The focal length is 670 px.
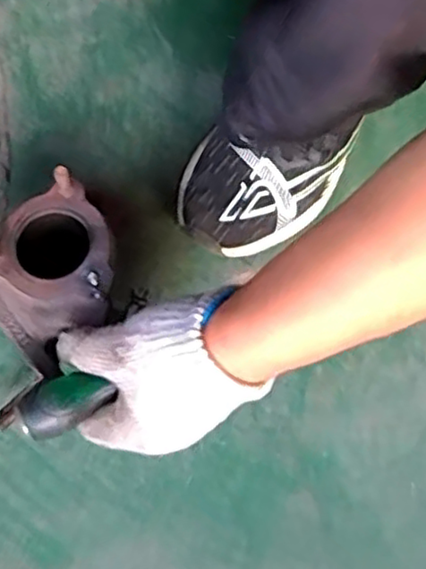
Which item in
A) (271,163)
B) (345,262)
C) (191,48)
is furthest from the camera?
(191,48)

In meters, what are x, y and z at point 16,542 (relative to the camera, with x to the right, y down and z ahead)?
(-0.148, 0.189, 0.522)

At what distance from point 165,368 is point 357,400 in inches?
8.92

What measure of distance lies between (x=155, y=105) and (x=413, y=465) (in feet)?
1.180

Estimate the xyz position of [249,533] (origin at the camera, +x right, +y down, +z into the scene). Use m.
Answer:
(0.024, 0.179, 0.534)

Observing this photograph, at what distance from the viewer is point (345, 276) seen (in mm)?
342

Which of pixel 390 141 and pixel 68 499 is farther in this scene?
pixel 390 141

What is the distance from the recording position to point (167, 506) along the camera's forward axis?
53.5 cm

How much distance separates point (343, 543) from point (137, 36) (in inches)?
17.76

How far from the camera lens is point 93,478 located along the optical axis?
0.534m

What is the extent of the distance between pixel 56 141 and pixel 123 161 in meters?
0.063

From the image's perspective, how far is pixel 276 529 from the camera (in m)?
0.535

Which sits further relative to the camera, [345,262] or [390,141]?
[390,141]

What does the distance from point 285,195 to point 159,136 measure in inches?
5.29

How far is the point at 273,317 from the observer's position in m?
0.361

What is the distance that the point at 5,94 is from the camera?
58.2cm

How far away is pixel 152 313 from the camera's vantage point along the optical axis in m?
0.405

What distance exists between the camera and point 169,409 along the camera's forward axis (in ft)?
1.339

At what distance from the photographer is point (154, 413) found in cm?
40.9

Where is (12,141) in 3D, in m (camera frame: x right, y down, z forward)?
(-0.181, -0.129, 0.577)

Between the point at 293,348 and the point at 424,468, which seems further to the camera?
the point at 424,468

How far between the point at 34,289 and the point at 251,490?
225 mm

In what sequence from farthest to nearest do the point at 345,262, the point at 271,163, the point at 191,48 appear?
the point at 191,48
the point at 271,163
the point at 345,262
